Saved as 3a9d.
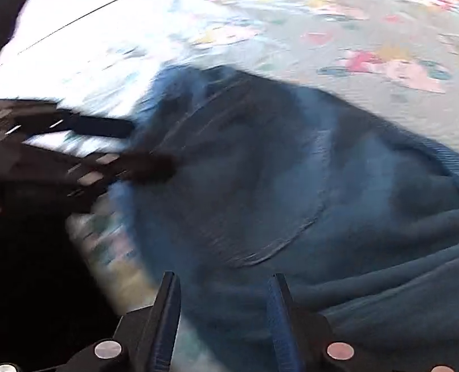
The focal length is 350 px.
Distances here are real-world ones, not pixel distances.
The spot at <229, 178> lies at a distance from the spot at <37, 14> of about 52.2in.
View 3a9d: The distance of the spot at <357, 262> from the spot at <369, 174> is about 1.9in.
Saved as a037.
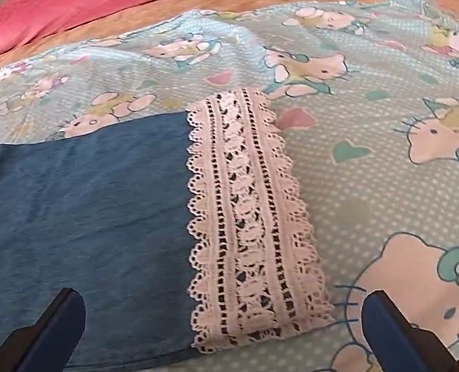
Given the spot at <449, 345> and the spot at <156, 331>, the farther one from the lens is the spot at <156, 331>.
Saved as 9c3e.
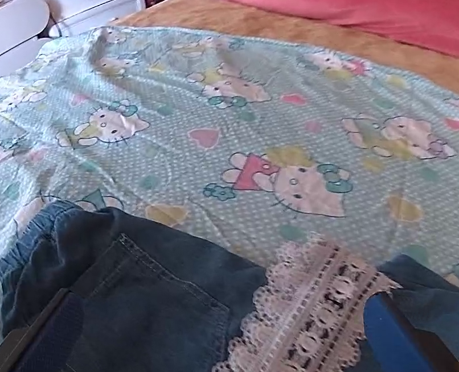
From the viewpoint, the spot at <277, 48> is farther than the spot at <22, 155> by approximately 6.2in.
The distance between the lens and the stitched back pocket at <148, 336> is 8.0in.
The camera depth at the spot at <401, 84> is 17.2in.
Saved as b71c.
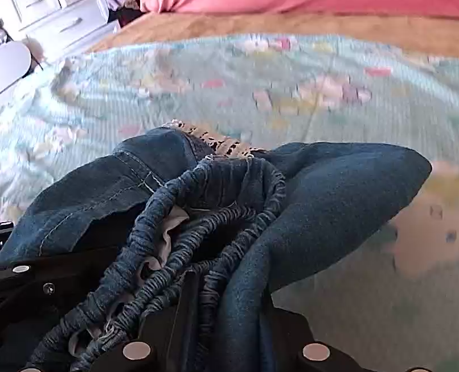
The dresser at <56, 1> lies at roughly 52.7in from the camera.
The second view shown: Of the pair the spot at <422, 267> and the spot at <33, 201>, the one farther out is the spot at <33, 201>.
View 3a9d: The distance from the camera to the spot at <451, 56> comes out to 12.5in.
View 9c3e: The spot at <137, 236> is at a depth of 9.5in.
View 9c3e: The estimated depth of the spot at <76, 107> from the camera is 18.1in.
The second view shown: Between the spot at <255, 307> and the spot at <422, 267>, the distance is 3.8in.
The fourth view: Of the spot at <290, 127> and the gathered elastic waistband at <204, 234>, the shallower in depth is the gathered elastic waistband at <204, 234>.
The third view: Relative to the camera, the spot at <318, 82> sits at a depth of 17.9in.
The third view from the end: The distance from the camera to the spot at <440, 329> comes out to 5.4in.
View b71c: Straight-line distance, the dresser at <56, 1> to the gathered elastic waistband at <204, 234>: 67.3in.
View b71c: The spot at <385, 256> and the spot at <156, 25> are 33.3in apart.
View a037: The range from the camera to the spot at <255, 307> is 6.1in.
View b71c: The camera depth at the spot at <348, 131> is 12.2in.
